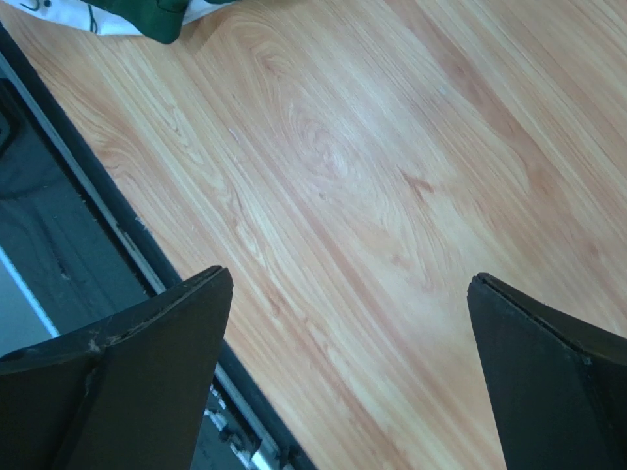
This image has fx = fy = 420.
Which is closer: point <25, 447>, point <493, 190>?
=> Point <25, 447>
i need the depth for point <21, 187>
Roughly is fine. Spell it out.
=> Forty-two centimetres
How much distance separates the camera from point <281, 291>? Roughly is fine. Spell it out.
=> Thirty-three centimetres
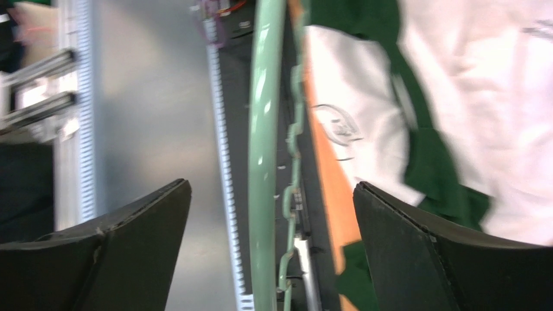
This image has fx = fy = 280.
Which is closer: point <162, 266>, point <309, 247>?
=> Point <162, 266>
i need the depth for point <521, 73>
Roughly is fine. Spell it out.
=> Thirty-one centimetres
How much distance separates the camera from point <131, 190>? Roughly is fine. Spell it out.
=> Fifty-six centimetres
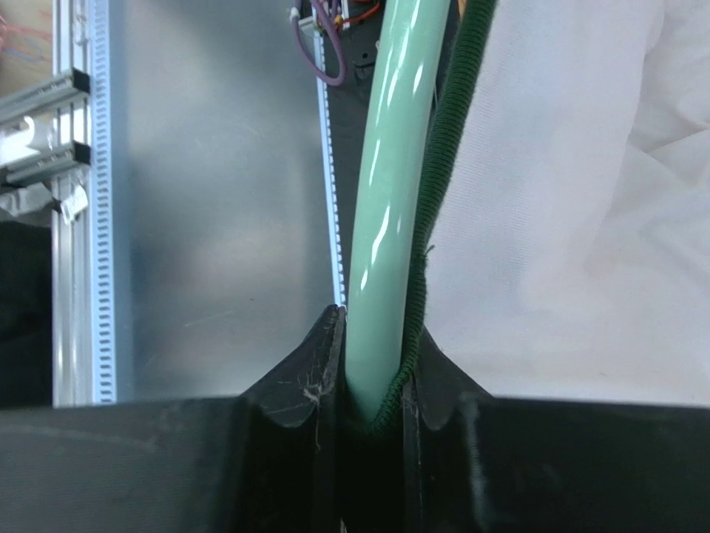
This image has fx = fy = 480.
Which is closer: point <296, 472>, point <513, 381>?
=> Point <296, 472>
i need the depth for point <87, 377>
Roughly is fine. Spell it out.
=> Sixty-three centimetres
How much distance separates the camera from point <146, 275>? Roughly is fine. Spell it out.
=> Sixty-three centimetres
